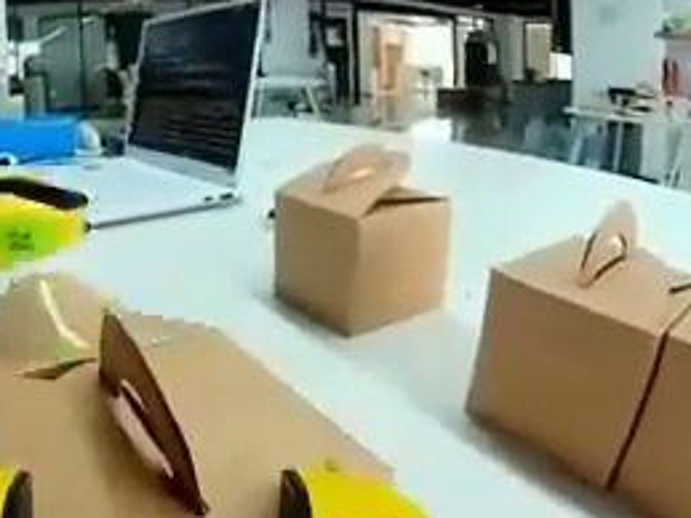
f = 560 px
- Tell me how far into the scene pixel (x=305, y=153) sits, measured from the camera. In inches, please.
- 42.8 in
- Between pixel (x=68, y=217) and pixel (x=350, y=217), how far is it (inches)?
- 7.9 in
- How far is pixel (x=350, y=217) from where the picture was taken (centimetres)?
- 35.7 cm
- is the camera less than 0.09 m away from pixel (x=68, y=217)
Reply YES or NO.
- NO
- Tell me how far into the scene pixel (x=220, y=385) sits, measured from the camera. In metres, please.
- 0.165 m
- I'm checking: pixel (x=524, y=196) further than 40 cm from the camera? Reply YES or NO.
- YES
